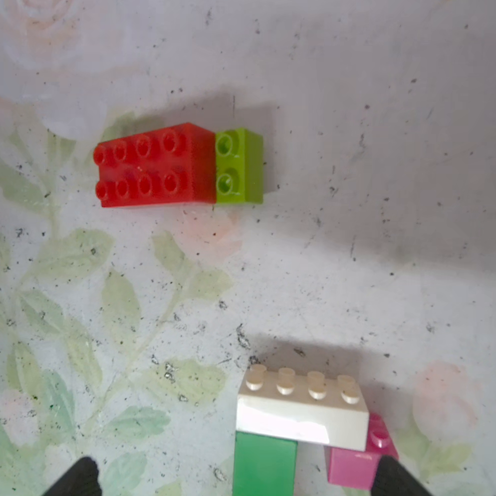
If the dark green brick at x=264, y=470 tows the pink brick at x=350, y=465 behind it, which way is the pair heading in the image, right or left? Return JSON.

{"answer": "left"}

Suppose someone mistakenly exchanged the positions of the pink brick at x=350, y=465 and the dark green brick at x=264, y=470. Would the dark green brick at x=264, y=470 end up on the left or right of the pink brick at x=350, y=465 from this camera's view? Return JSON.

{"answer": "right"}

